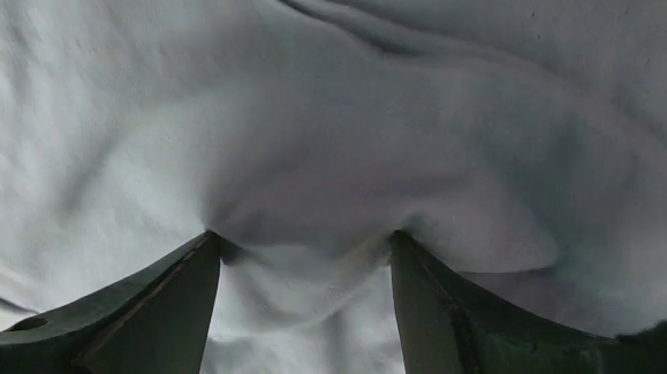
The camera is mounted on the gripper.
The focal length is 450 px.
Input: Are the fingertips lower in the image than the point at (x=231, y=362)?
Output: No.
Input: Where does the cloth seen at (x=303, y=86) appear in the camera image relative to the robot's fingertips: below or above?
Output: In the camera image, the cloth seen at (x=303, y=86) is above the robot's fingertips.
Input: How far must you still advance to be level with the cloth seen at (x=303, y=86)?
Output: Around 1.4 centimeters to go.
